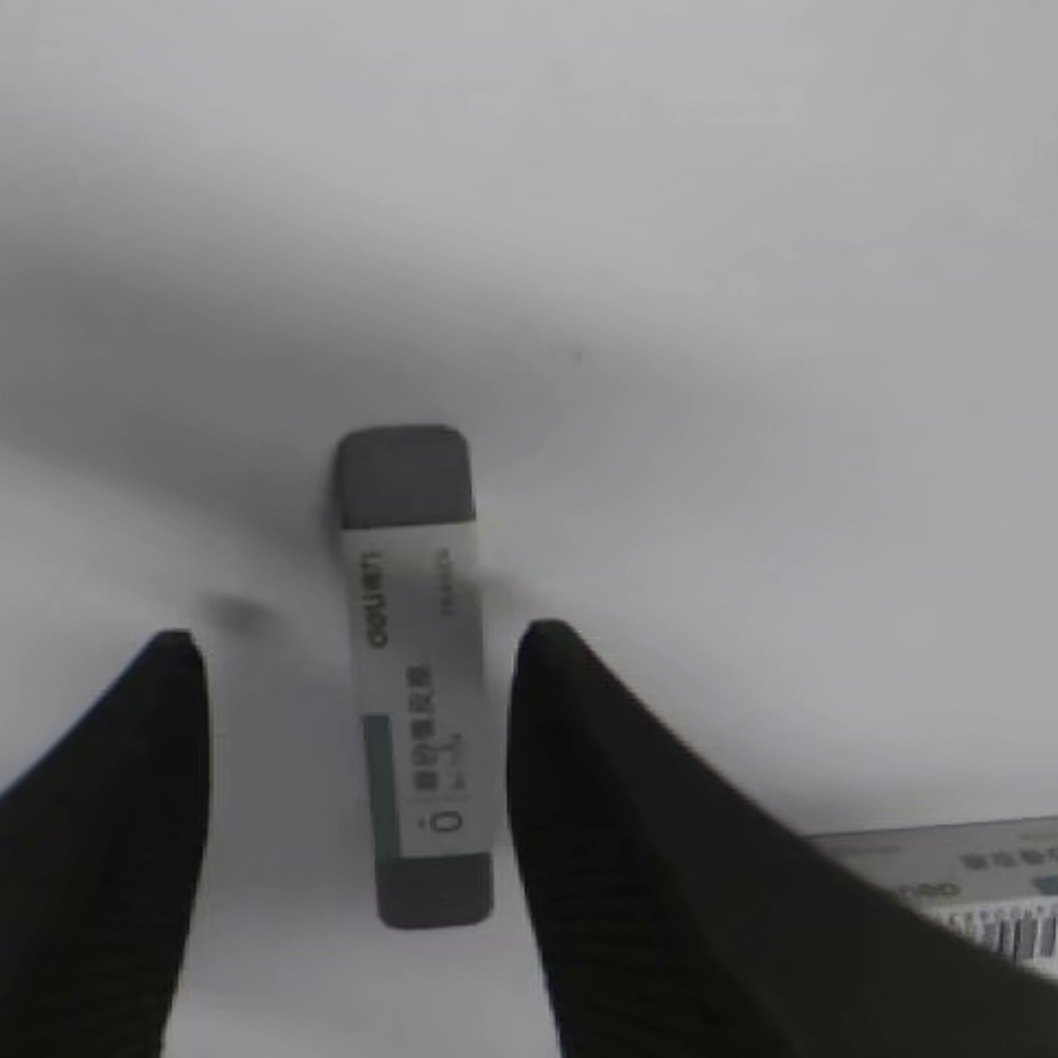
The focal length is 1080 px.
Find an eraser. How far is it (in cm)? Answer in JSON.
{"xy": [402, 474], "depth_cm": 12.7}
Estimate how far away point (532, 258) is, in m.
0.12
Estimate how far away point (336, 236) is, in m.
0.12
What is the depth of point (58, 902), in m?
0.07
